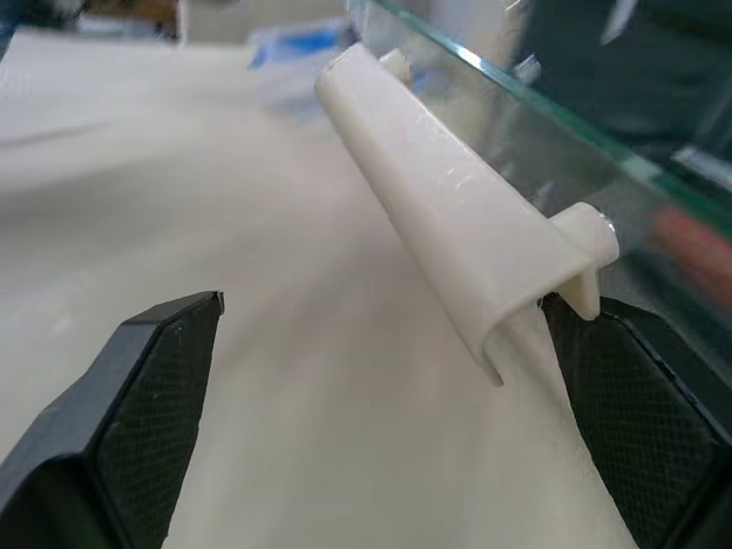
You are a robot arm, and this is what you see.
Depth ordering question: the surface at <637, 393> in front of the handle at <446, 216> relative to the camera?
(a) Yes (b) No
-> (a) Yes
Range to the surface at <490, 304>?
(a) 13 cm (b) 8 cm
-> (b) 8 cm
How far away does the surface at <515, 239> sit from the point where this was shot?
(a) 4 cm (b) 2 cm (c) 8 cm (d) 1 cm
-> (c) 8 cm
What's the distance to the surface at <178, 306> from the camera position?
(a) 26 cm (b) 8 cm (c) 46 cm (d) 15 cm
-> (b) 8 cm
